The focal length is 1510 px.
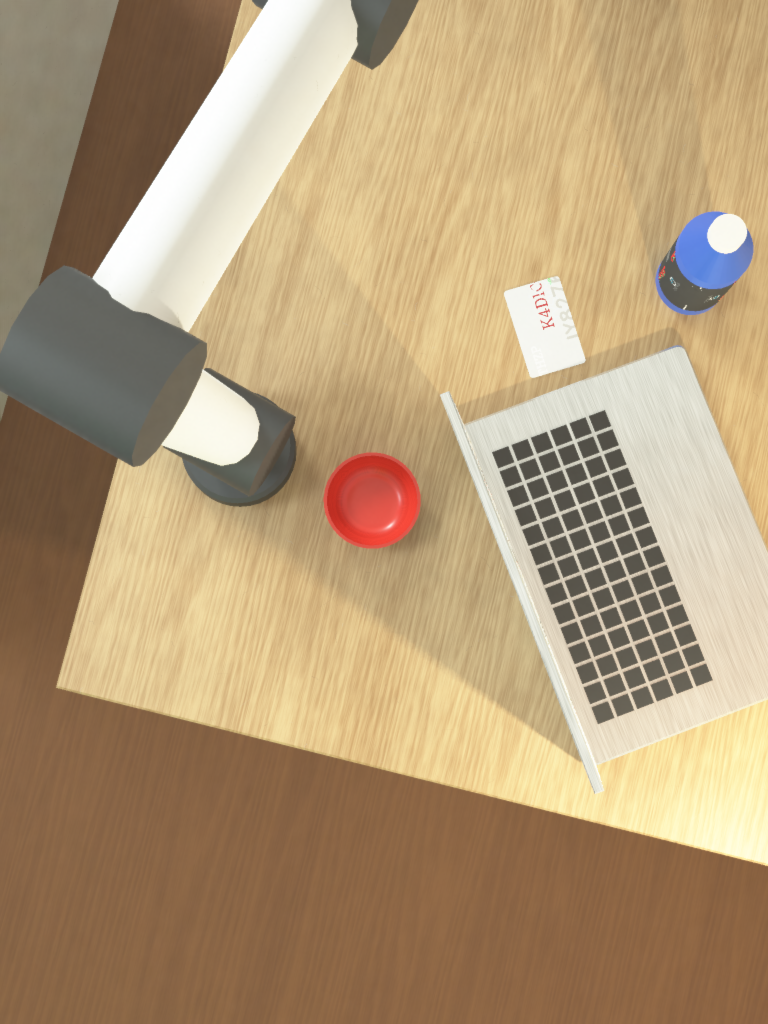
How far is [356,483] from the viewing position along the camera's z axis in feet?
4.548

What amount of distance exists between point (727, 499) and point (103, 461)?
3.113ft

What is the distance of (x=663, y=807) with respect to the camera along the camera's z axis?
1.358 m

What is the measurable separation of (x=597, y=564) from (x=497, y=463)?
0.129 m

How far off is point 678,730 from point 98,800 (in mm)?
909

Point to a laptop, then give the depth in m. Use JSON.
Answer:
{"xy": [627, 551], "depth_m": 1.372}

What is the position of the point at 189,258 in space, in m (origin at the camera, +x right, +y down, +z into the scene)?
(-0.106, -0.138, 0.827)

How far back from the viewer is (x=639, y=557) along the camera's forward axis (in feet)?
4.498

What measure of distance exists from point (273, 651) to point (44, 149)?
0.879 m

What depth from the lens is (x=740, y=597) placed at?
4.489 feet

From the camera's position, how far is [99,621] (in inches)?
54.13

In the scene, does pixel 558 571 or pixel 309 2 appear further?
pixel 558 571

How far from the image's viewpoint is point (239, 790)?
1.980 meters

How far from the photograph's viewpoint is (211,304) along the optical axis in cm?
140.9

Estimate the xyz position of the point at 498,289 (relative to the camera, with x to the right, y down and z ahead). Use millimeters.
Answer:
(107, -208, 1412)

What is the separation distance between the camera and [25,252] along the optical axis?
1.960 metres

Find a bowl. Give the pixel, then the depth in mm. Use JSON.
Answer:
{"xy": [372, 500], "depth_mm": 1385}

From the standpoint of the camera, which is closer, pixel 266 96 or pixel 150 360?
pixel 150 360

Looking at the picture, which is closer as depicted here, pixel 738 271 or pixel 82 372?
pixel 82 372
